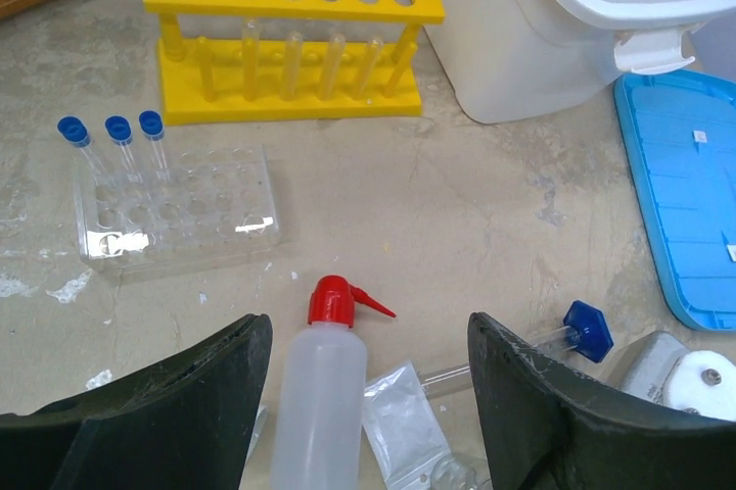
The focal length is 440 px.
1. Q: lateral offset of the bottle located at (316,446) from the end effector's fingertips. Answer in cm.
left 4.0
2. Along the gripper's forward direction, how far do the fingertips have left to the bottle located at (316,446)? Answer in cm. Digits only.
1.2
